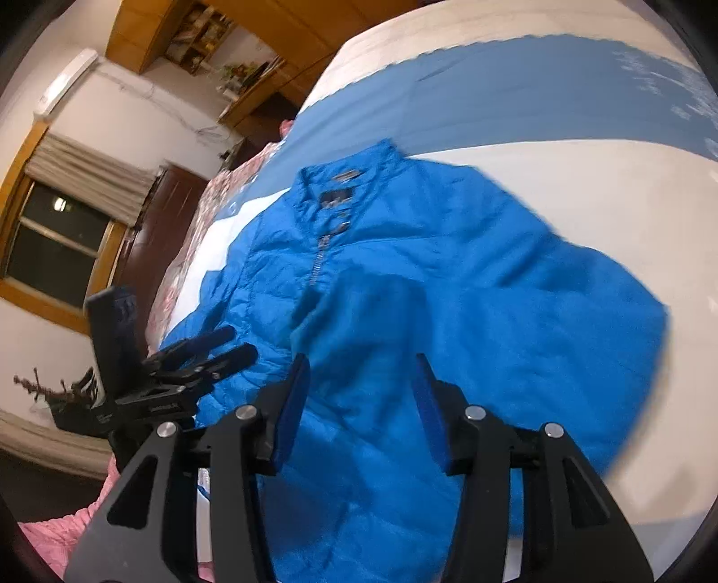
* **closer one (the bed near (561, 189), the point at (199, 181)):** bed near (561, 189)
* **proximity winner the point at (190, 143) vs the point at (408, 182):** point at (408, 182)
* **Euclidean the bed near (561, 189)–the point at (376, 505) (millimeters):** 301
